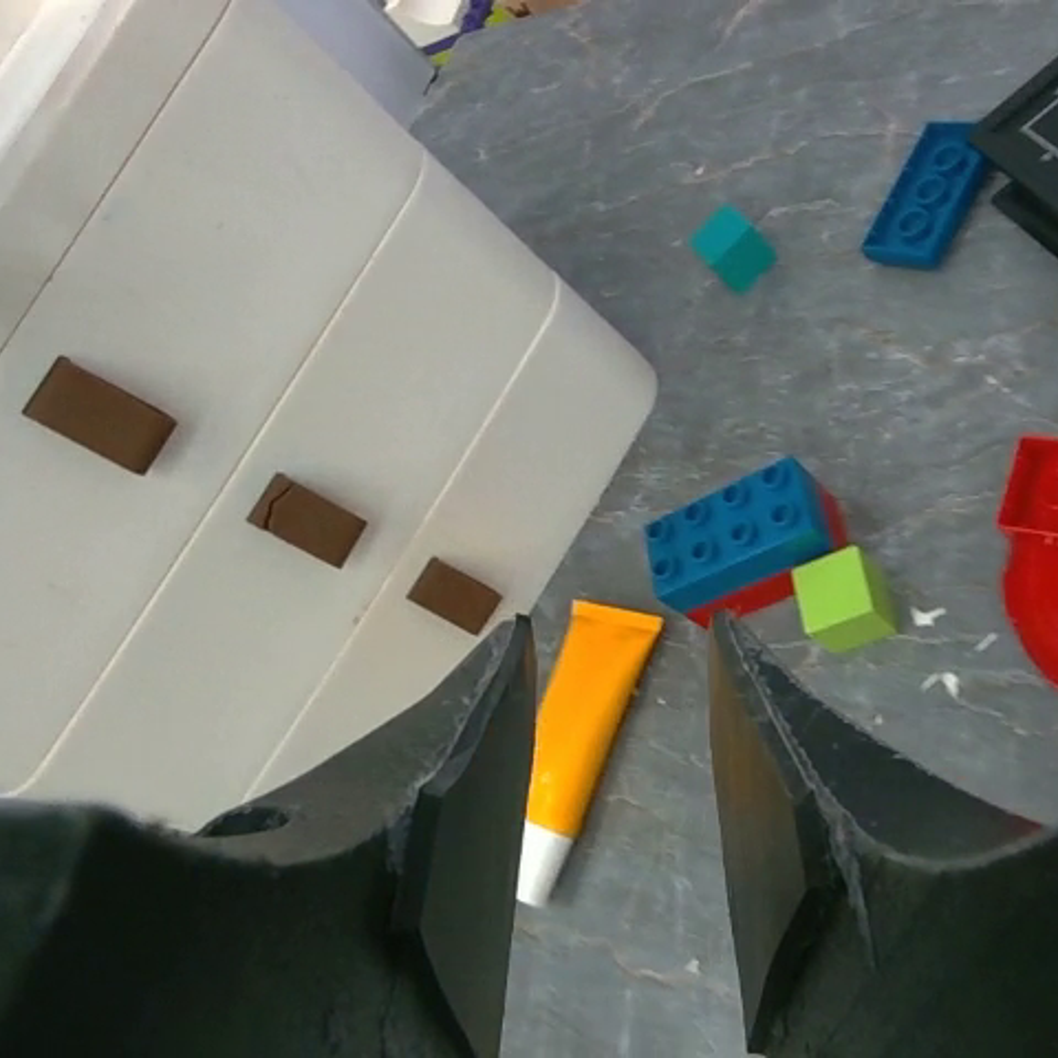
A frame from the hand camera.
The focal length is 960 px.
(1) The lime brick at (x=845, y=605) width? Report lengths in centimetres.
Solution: My estimate is 2.9cm.
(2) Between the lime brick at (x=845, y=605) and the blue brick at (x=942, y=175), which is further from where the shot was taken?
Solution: That would be the blue brick.
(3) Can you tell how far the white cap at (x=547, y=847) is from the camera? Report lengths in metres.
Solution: Approximately 0.352m.
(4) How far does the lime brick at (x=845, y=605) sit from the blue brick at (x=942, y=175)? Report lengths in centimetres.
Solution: The distance is about 19.0cm.
